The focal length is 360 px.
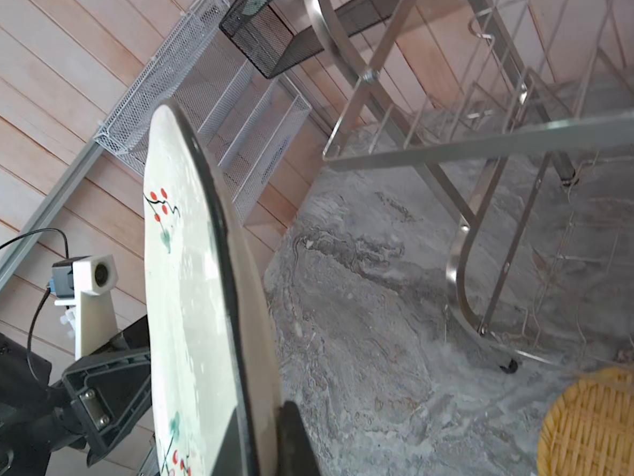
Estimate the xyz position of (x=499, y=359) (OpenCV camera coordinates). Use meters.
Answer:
(0.190, 0.121, 0.429)

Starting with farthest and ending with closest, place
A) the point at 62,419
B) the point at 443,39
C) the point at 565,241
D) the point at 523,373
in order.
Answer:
the point at 443,39, the point at 565,241, the point at 523,373, the point at 62,419

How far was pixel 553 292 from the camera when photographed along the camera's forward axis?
1.426 ft

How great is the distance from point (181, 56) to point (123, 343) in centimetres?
52.7

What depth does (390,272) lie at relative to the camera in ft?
1.929

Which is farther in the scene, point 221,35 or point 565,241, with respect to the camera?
point 221,35

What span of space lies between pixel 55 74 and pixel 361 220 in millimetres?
613

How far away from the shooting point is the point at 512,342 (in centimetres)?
43.3

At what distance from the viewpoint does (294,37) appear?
69.2 cm

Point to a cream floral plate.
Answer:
(185, 293)

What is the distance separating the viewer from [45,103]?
56.9 cm

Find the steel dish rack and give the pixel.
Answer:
(551, 124)

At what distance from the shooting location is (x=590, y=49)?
540mm

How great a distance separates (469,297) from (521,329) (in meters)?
0.067

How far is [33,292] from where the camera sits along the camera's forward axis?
0.592m

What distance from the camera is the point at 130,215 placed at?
0.685 metres

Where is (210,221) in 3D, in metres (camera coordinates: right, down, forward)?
(-0.025, -0.004, 0.080)

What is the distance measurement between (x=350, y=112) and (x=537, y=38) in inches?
18.56

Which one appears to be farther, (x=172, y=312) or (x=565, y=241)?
(x=565, y=241)
